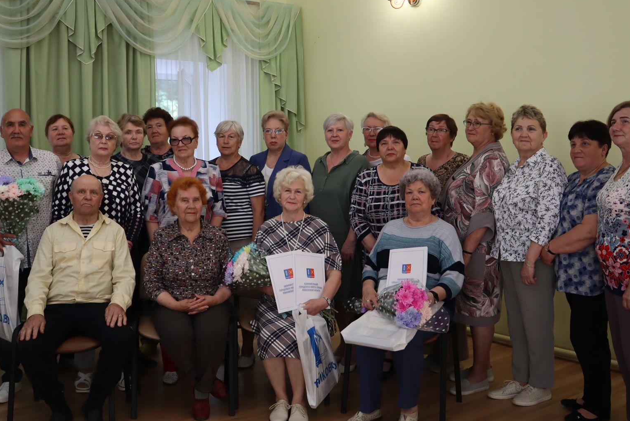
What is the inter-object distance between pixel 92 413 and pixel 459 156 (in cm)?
257

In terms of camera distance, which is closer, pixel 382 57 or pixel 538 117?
pixel 538 117

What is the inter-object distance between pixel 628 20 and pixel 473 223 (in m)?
1.68

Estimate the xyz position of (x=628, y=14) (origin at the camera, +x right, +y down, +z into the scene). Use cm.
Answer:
(195, -122, 421)

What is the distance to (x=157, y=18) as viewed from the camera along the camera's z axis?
572cm

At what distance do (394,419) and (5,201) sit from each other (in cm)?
237

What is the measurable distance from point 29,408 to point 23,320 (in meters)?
0.78

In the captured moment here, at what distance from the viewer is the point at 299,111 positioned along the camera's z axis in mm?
6647

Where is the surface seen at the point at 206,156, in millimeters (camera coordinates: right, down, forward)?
(-1041, -519, 6251)

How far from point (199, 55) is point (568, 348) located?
3.95 metres

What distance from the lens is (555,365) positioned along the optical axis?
175 inches

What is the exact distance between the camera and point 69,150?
4216 mm

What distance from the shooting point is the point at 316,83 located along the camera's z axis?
21.6 ft

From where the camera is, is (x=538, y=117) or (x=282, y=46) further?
(x=282, y=46)

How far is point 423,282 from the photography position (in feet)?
11.2

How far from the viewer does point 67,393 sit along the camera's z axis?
3857mm

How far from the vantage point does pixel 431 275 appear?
11.5ft

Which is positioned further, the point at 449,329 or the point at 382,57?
the point at 382,57

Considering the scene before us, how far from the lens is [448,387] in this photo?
4.08 metres

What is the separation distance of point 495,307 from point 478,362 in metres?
0.36

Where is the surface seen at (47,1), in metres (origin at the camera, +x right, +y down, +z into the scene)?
(-2.18, -1.70, 5.14)
